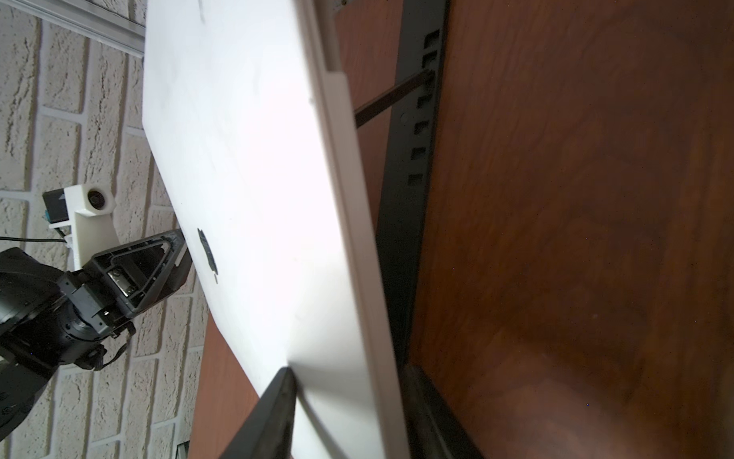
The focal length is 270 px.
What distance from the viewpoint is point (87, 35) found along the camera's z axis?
0.392 meters

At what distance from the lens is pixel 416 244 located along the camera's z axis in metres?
0.155

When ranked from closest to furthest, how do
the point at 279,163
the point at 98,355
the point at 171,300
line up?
1. the point at 279,163
2. the point at 98,355
3. the point at 171,300

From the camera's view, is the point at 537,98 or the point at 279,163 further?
the point at 537,98

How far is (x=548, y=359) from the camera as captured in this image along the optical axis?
10.7cm

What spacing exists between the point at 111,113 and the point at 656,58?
63.1cm

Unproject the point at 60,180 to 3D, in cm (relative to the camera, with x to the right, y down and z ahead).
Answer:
(-48.2, -7.1, 39.6)

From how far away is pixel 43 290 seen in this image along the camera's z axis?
10.54 inches

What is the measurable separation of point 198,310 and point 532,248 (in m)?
0.639

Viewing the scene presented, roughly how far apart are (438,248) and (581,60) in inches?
3.63

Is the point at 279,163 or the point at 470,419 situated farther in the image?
the point at 470,419

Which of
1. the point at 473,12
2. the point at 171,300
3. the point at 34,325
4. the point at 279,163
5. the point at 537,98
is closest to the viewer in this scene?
the point at 279,163

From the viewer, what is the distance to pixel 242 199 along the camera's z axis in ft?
0.291

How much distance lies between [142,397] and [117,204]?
0.366 metres

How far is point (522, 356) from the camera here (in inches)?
4.48

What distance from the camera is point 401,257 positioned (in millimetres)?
162

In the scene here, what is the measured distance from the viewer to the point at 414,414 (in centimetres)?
7.6

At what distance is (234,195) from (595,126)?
0.134 m

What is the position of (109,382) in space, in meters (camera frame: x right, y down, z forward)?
(-0.485, 0.269, 0.480)

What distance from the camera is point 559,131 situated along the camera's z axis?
0.112m

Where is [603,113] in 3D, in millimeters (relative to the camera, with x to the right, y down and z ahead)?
(85, -39, 102)

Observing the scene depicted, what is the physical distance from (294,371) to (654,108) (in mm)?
144

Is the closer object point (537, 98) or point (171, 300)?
point (537, 98)
